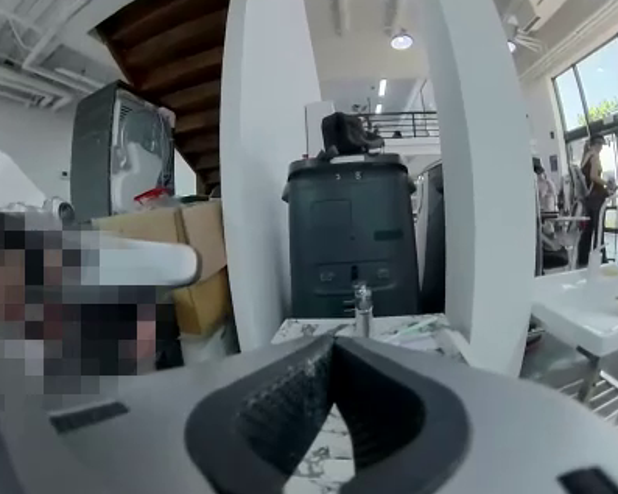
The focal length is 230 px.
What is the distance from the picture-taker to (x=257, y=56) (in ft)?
3.059

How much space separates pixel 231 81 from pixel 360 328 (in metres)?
1.020

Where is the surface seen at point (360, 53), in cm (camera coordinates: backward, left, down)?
(-434.2, -108.9, -449.7)

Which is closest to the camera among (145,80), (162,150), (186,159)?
(162,150)

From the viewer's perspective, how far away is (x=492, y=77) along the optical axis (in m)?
0.441

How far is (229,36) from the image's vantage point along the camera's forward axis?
79.5cm

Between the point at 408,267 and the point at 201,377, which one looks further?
the point at 408,267

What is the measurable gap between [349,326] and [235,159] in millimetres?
720

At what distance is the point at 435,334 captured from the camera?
1.757ft

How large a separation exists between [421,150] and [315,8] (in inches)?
160.17

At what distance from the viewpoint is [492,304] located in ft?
1.788

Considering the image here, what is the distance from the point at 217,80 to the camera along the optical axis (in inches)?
67.73

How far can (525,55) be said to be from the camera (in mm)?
3050

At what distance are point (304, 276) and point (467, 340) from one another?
0.643 metres

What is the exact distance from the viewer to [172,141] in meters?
1.514

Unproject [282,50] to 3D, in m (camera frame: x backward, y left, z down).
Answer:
(-1.291, 0.218, -1.318)

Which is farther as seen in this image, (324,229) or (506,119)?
(324,229)

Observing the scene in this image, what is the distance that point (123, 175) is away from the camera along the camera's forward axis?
1.155 meters

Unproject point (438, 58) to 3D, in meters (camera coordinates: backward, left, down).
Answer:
(-0.557, -0.412, -0.619)

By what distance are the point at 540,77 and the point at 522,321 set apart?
6.900 m

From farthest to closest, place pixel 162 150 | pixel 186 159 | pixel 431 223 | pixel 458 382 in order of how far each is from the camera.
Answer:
1. pixel 186 159
2. pixel 162 150
3. pixel 431 223
4. pixel 458 382

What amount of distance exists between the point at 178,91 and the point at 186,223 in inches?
75.83

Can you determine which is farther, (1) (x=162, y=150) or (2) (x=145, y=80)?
(2) (x=145, y=80)
